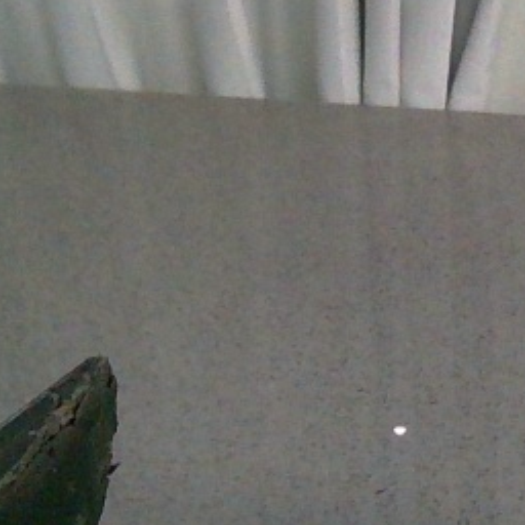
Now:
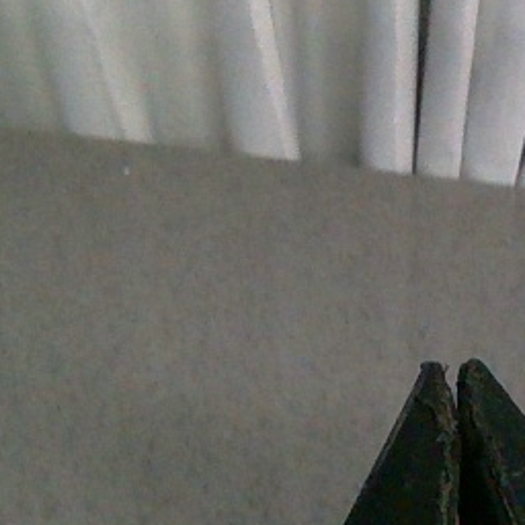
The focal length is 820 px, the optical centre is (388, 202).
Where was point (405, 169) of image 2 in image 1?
[353, 101]
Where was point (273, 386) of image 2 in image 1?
[238, 248]
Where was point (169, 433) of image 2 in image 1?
[153, 279]
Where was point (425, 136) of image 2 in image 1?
[369, 74]
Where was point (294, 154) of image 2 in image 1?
[260, 94]
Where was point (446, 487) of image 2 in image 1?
on the gripper
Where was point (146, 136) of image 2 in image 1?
[137, 87]
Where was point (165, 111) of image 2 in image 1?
[152, 68]
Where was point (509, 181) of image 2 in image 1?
[440, 105]
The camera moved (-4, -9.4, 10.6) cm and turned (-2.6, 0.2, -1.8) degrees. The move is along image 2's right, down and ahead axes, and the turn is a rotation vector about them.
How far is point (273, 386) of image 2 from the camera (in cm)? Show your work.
Same point in image 1: (238, 248)
Lens distortion: small
Without the rotation = (238, 248) rotated by (2.6, -0.2, 1.8) degrees = (234, 206)
Parallax in y = 206 − 386 = -180 px
Pixels from centre = 206 − 202 = 4 px
Depth = (focal length × move down − pixels from centre × move ahead) / parallax = (820 × (-9.4) − 4 × 10.6) / (-180) = (-7708 − 42.4) / (-180) = -7750.4 / (-180) = 43.1 cm
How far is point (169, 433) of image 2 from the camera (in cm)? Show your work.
Same point in image 1: (153, 279)
Lens distortion: small
Without the rotation = (153, 279) rotated by (2.6, -0.2, 1.8) degrees = (149, 234)
Parallax in y = 234 − 433 = -199 px
Pixels from centre = 234 − 202 = 32 px
Depth = (focal length × move down − pixels from centre × move ahead) / parallax = (820 × (-9.4) − 32 × 10.6) / (-199) = (-7708 − 339.2) / (-199) = -8047.2 / (-199) = 40.4 cm
